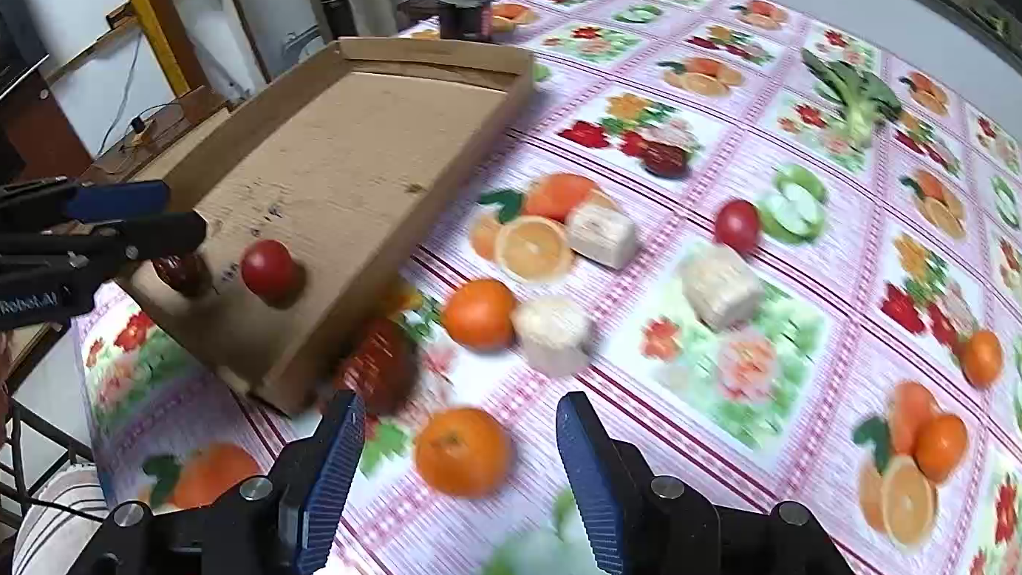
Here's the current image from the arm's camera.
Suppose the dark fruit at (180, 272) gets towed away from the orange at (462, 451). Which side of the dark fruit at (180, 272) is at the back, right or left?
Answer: Right.
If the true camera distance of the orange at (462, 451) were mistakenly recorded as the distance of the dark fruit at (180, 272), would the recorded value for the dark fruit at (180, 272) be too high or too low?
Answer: Too low.
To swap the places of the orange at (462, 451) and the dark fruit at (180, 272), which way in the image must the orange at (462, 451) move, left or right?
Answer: Left.
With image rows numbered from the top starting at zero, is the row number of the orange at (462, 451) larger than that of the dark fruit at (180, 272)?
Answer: Yes.
